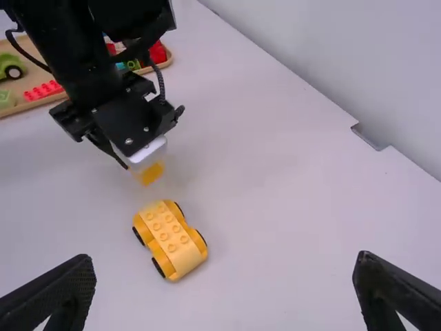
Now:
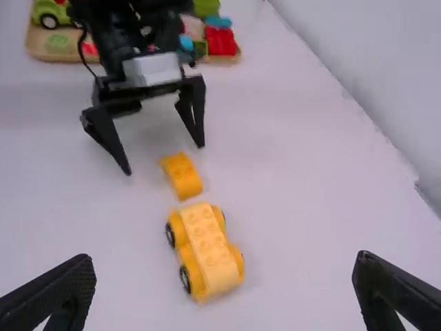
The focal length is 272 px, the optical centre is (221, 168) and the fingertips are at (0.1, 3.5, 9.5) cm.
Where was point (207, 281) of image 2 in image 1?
[173, 264]
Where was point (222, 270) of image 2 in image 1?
[183, 252]
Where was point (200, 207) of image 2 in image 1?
[155, 205]
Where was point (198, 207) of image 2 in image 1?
[153, 206]
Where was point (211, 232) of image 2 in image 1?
[168, 223]
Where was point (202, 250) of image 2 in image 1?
[163, 240]
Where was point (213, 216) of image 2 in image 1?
[168, 209]
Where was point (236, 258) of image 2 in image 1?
[193, 238]
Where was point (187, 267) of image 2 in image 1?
[155, 257]
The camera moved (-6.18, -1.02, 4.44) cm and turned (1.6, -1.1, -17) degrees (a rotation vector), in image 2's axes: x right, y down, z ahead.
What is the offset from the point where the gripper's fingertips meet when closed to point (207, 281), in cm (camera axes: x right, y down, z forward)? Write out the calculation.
Match in image 1: (173, 264)
Lens distortion: small
Corrected for the turn = (173, 264) rotated by (-1.6, 1.1, 17) degrees = (151, 254)
Shift in x = 151 − 207 = -56 px
Pixels from centre = 151 − 221 = -70 px
Depth = (focal length × move right − pixels from centre × move ahead) / shift = (272 × (-6.18) − (-70) × 4.44) / (-56) = (-1680.96 − (-310.8)) / (-56) = -1370.16 / (-56) = 24.5 cm
Right of the camera = (x − centre x) × depth / focal length = (207 − 221) × 24.5 / 272 = -1.3 cm
Down from the camera = (y − centre y) × depth / focal length = (281 − 168) × 24.5 / 272 = 10.2 cm
From the fingertips = (right, down, depth) − fingertips = (-1.3, 10.2, 24.5) − (0.1, 3.5, 9.5) = (-1.4, 6.7, 15.0) cm
Between the fingers? no
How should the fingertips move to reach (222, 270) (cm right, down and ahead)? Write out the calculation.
Match in image 1: (183, 252)
Lens distortion: small
Corrected for the turn = (183, 252) rotated by (-1.6, 1.1, 17) degrees = (164, 246)
Shift in x = 164 − 222 = -58 px
Pixels from centre = 164 − 221 = -57 px
Depth = (focal length × move right − pixels from centre × move ahead) / shift = (272 × (-6.18) − (-57) × 4.44) / (-58) = (-1680.96 − (-253.08)) / (-58) = -1427.88 / (-58) = 24.6 cm
Right of the camera = (x − centre x) × depth / focal length = (222 − 221) × 24.6 / 272 = 0.1 cm
Down from the camera = (y − centre y) × depth / focal length = (270 − 168) × 24.6 / 272 = 9.2 cm
From the fingertips = (right, down, depth) − fingertips = (0.1, 9.2, 24.6) − (0.1, 3.5, 9.5) = (0.0, 5.7, 15.1) cm
Between the fingers? no
